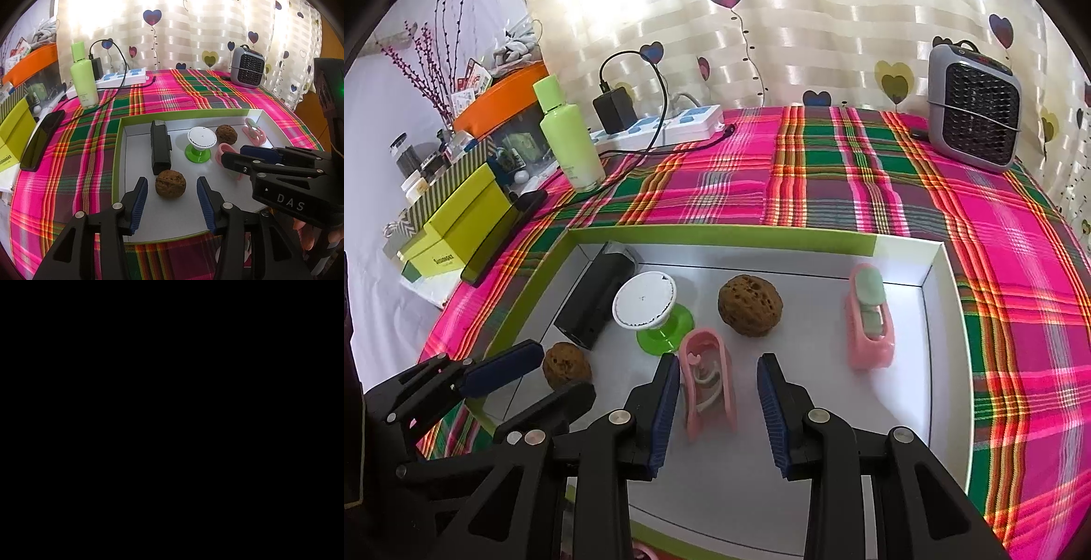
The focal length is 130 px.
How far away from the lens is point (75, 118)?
219mm

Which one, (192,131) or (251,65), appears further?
(251,65)

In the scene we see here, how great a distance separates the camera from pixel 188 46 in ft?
1.29

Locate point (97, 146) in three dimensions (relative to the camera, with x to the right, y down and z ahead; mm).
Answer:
(-110, 1, 174)

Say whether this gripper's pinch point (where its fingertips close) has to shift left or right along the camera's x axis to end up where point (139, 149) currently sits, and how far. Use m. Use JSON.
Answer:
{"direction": "left", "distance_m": 0.043}

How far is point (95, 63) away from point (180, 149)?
333 mm

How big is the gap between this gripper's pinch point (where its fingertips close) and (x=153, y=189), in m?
0.02

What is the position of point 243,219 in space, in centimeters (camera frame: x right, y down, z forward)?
(4.3, 4.4, 6.2)

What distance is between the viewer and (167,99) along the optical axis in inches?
10.33

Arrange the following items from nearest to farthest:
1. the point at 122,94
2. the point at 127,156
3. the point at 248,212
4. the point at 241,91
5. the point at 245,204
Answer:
the point at 248,212 < the point at 245,204 < the point at 127,156 < the point at 122,94 < the point at 241,91

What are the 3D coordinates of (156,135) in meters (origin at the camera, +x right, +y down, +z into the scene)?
(-0.018, -0.013, 0.152)

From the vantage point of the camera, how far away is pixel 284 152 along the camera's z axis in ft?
0.37

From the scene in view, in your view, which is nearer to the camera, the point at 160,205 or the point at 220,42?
the point at 160,205

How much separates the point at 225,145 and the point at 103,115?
0.712 feet

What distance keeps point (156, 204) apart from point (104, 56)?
52.1 cm

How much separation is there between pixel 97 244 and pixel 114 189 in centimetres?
6.9

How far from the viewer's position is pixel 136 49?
1.205 feet

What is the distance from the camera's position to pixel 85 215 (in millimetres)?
62

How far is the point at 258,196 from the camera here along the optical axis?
0.225 feet

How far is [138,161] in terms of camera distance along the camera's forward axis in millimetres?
159

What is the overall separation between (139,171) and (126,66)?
0.971 ft

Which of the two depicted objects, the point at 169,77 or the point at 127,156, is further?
the point at 169,77

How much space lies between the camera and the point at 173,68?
43.2cm

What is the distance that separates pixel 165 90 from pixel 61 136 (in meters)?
0.25

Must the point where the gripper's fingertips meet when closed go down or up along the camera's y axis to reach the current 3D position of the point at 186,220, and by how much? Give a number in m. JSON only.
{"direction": "down", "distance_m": 0.038}

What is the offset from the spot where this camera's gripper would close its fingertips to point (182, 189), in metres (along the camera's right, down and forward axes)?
(0.010, 0.005, -0.011)

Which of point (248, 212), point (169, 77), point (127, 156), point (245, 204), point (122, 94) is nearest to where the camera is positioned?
point (248, 212)
